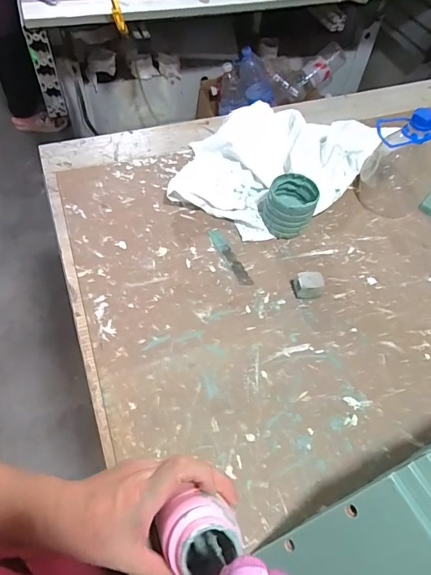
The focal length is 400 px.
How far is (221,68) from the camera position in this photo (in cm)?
144.6

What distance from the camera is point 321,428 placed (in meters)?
0.411

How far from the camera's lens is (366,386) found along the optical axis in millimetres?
440

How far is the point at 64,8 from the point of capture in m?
1.025

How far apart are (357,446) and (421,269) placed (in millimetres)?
266

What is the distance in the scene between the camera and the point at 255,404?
421 millimetres

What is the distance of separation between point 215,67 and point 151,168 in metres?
1.047

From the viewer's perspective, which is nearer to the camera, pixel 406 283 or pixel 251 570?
pixel 251 570

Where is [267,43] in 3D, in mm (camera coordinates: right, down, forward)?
(194, -915, 1505)

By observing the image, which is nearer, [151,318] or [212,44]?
[151,318]

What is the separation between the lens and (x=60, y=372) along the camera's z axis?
138.1 centimetres

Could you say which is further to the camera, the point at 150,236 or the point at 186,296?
the point at 150,236

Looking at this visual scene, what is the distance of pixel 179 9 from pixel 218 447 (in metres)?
1.096

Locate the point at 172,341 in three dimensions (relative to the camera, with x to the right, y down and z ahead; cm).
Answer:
(-4.9, 6.1, 45.7)

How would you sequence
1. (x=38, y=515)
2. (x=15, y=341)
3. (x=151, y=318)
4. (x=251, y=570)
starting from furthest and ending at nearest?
(x=15, y=341) → (x=151, y=318) → (x=38, y=515) → (x=251, y=570)

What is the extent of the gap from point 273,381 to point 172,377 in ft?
0.357

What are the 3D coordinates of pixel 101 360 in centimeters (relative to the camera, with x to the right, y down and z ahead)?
(-12.5, 8.0, 43.9)

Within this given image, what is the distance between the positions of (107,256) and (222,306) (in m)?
0.165

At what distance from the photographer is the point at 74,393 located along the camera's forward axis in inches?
51.81

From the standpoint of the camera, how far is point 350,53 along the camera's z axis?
5.416ft

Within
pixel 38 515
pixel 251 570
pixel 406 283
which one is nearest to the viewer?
pixel 251 570

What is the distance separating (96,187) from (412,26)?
57.48 inches

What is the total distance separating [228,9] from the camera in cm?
105.3
